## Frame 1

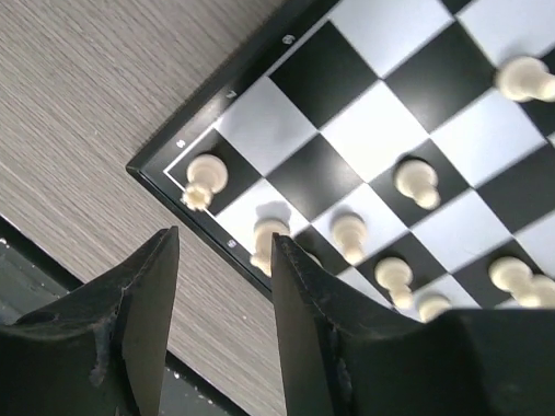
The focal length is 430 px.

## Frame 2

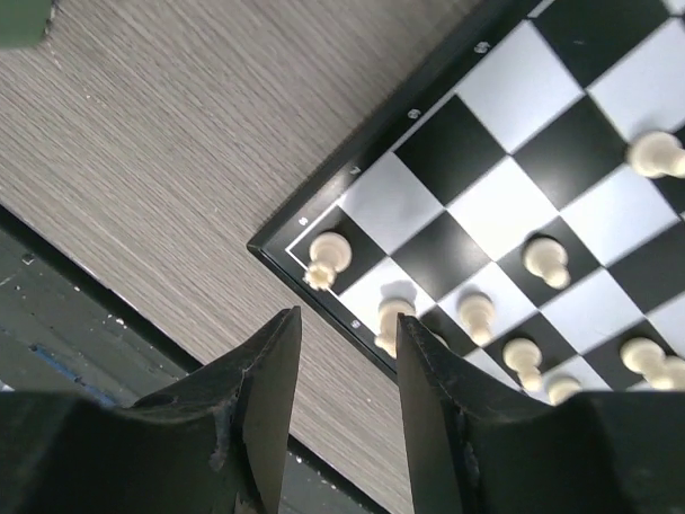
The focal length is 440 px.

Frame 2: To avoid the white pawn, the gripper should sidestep left.
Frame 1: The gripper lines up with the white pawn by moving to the right.
